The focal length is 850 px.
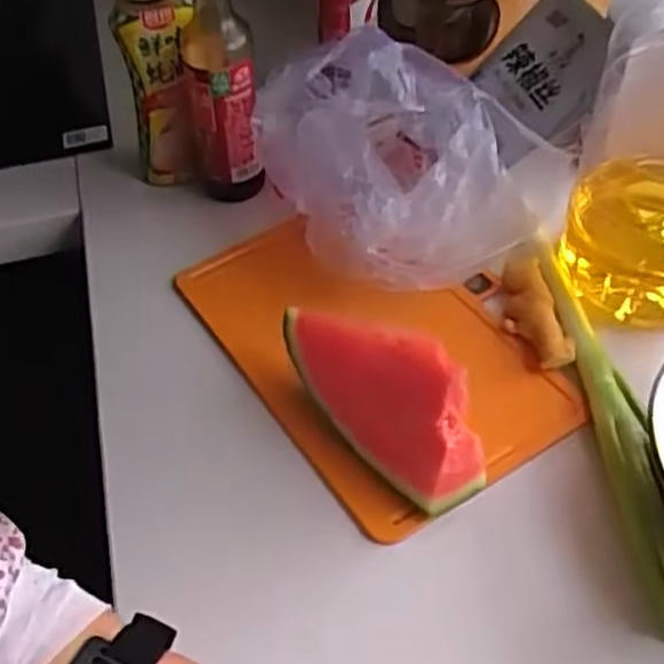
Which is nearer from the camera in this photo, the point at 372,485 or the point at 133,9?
the point at 372,485

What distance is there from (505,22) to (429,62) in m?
0.22

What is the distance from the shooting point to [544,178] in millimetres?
757

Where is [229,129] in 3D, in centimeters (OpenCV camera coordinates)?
(-9.3, -18.2, 75.7)

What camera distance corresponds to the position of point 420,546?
0.59 metres

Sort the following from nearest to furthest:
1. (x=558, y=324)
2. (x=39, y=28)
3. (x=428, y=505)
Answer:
(x=428, y=505) < (x=558, y=324) < (x=39, y=28)

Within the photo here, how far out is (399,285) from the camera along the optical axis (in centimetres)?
70.7

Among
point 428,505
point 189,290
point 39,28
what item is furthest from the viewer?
point 39,28

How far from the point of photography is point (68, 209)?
838 mm

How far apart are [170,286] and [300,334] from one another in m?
0.19

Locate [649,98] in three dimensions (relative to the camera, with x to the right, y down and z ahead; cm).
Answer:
(25.4, -18.7, 69.5)

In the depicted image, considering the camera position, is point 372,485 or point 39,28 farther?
point 39,28

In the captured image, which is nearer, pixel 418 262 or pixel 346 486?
pixel 346 486

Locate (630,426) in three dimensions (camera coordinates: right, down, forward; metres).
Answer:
(0.219, 0.070, 0.638)

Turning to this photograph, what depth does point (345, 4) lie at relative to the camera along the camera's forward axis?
809mm

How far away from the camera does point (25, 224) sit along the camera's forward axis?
826mm

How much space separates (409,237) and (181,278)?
0.703 feet

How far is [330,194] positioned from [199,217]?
0.553 ft

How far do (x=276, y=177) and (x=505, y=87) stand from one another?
0.23m

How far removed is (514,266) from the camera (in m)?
0.73

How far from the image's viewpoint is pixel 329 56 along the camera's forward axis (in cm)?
72.4

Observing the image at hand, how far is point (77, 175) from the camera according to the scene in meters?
0.85

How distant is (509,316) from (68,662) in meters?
0.47
